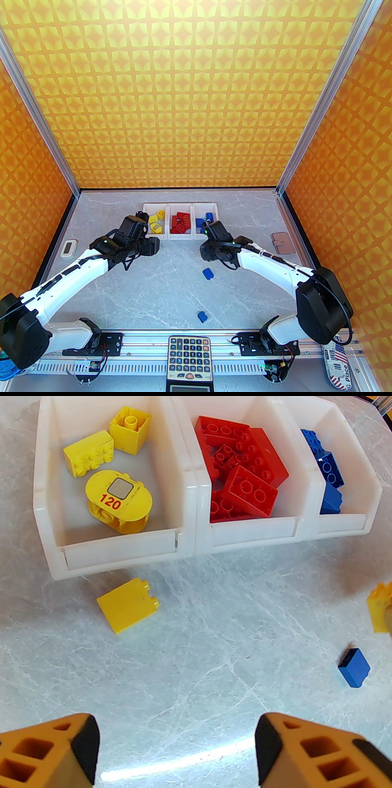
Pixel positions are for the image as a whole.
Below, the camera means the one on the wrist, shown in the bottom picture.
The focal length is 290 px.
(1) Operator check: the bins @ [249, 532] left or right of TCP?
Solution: right
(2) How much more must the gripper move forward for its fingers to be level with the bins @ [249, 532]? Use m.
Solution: ~0.174 m
